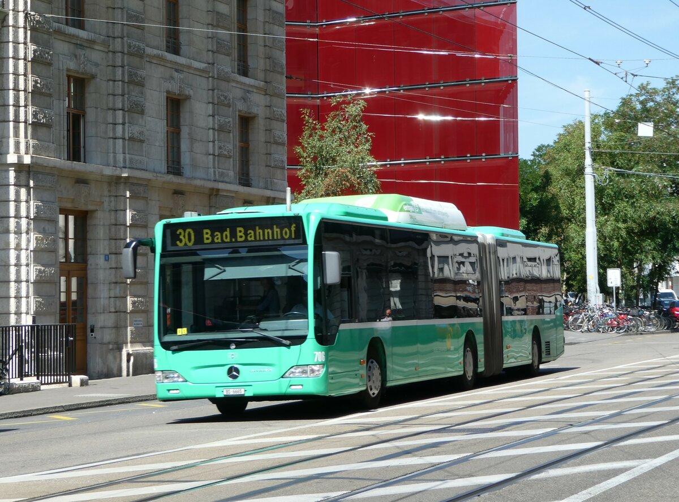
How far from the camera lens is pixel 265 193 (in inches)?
1267

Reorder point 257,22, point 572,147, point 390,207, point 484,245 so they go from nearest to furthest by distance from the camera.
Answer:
1. point 390,207
2. point 484,245
3. point 257,22
4. point 572,147

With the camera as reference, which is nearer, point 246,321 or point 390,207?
point 246,321

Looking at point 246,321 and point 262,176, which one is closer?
point 246,321

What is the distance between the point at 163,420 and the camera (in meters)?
15.6

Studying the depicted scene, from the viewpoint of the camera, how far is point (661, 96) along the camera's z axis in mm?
52844

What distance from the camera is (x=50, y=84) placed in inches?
951

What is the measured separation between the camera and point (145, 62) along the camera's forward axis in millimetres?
27406

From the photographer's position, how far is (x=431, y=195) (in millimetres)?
48594

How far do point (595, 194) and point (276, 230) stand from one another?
41562 mm

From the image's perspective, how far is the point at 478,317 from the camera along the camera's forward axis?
792 inches

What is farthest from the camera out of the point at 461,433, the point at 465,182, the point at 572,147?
the point at 572,147

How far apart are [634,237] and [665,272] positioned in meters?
4.24

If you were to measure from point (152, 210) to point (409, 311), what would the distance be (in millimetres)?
12020

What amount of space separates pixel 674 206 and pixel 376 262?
37.6 meters

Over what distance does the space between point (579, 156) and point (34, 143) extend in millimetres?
41632

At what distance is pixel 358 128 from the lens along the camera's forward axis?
3809 centimetres

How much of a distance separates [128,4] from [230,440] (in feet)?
57.6

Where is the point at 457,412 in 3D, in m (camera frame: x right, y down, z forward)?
(1.64, 2.24, 14.35)

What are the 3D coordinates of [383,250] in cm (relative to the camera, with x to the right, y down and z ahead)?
(70, -1, 1620)

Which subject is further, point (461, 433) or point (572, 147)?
point (572, 147)

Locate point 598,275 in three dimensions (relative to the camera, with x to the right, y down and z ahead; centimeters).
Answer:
(1458, 138, 5806)

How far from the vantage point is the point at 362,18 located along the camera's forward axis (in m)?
49.8
